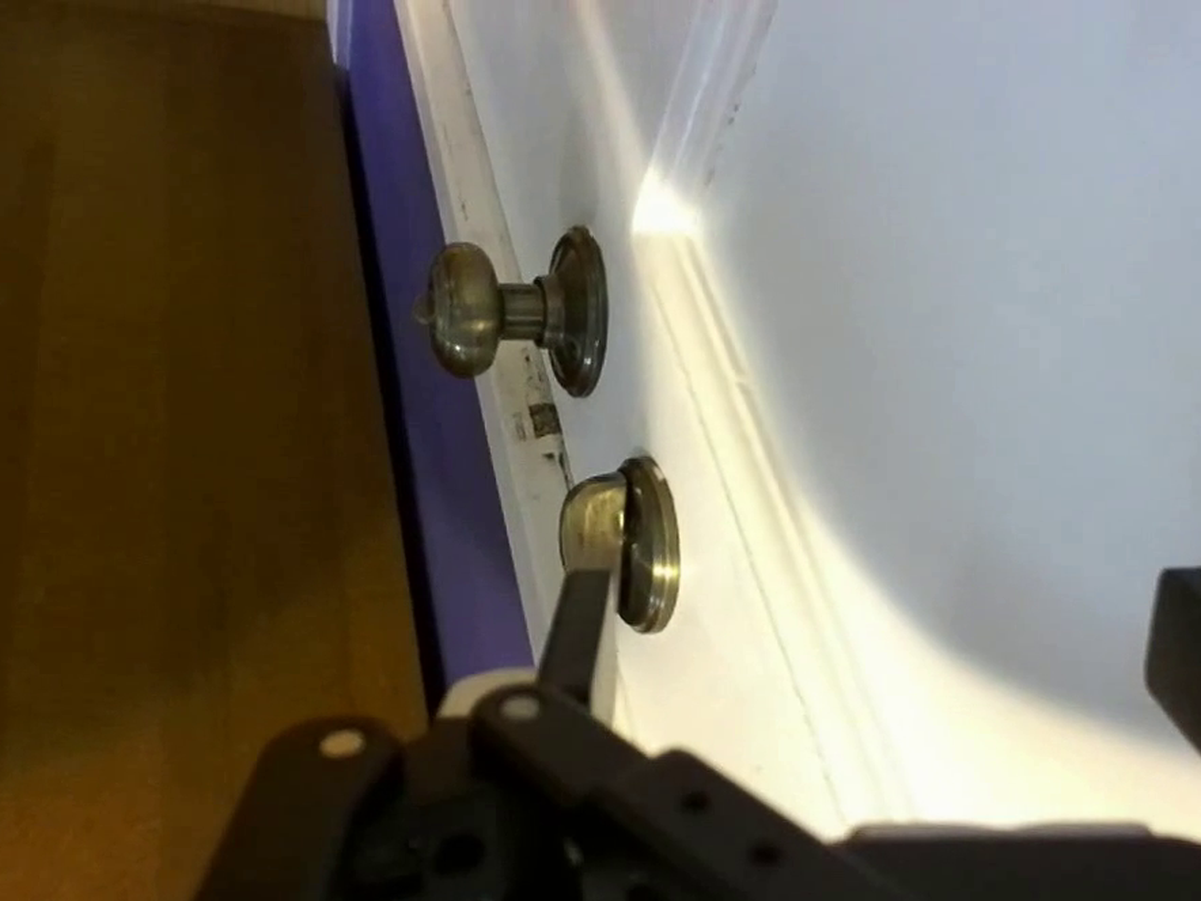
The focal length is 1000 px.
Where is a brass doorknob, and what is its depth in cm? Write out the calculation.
Location: (477, 310)
Edge pixels: (413, 311), (606, 311)
Size in the image = 606 − 413 = 193 px
True size ≈ 7.6 cm
Depth = focal length × true size ÷ size in the image = 1000 × 7.6 ÷ 193 = 39.4 cm
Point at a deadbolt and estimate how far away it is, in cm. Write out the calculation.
Location: (616, 514)
Edge pixels: (612, 473), (627, 623)
Size in the image = √((627 − 612)² + (623 − 473)²) = 151 px
True size ≈ 5.5 cm
Depth = focal length × true size ÷ size in the image = 1000 × 5.5 ÷ 151 = 36.4 cm
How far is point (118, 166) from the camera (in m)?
0.982
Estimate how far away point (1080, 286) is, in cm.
19.0
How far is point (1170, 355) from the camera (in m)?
0.172
